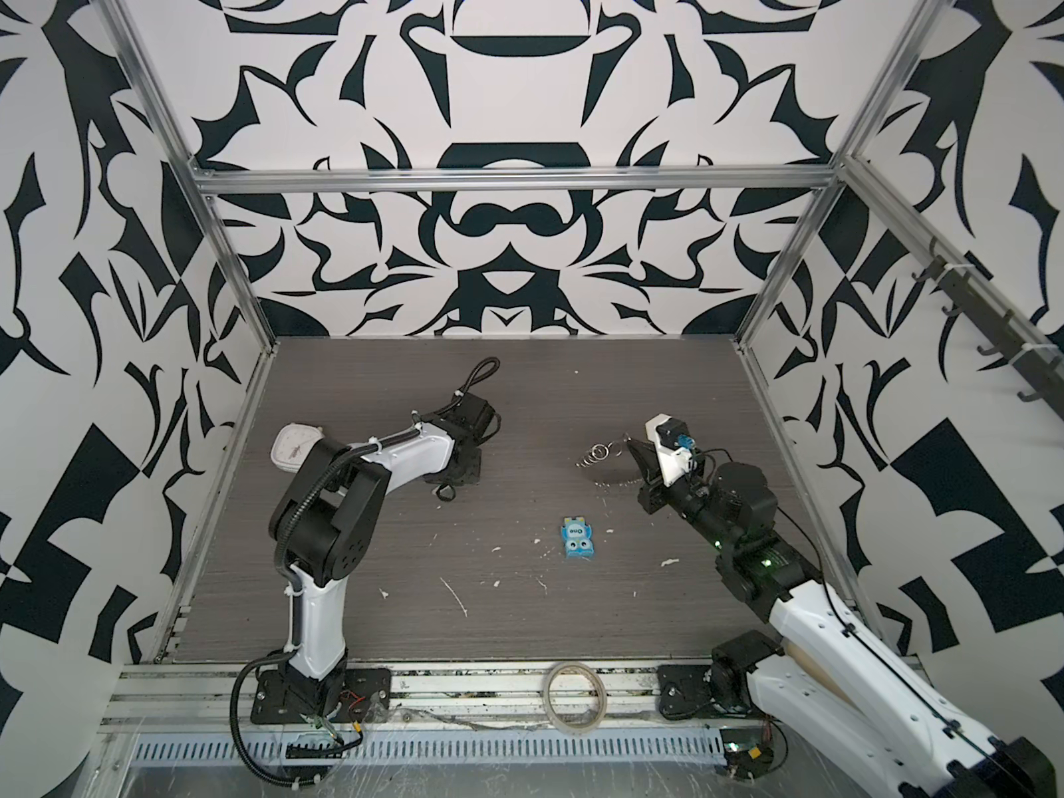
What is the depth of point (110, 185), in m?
0.754
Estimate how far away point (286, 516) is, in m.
0.523
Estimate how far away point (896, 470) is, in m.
0.827
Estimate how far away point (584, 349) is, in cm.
126.1
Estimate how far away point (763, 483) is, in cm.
57.5
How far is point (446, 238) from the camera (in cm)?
106.2
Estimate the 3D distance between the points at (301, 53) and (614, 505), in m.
0.931
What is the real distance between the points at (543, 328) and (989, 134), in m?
0.805
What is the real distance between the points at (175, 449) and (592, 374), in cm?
87.7
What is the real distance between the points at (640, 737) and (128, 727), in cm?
73.9
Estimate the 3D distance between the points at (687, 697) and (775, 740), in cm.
12.1
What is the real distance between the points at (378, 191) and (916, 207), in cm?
91.0
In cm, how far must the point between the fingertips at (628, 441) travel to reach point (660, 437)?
11.7
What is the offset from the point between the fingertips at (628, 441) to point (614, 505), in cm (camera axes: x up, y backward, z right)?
-13.8, -17.6, 2.2
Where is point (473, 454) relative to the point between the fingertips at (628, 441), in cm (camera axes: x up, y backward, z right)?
-3.7, -13.5, -24.2
